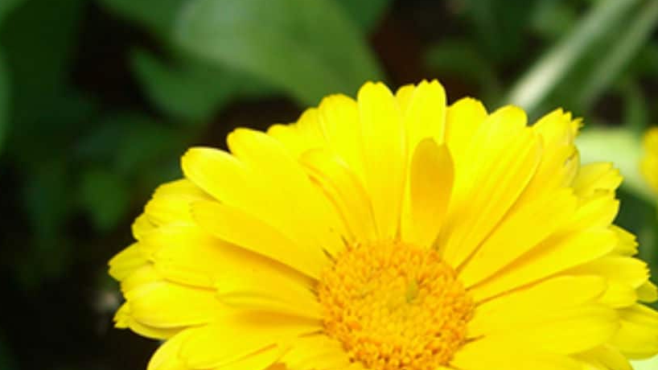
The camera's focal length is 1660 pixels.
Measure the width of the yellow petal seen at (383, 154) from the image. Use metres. Side to side, the width of the yellow petal seen at (383, 154) is about 0.005 meters.
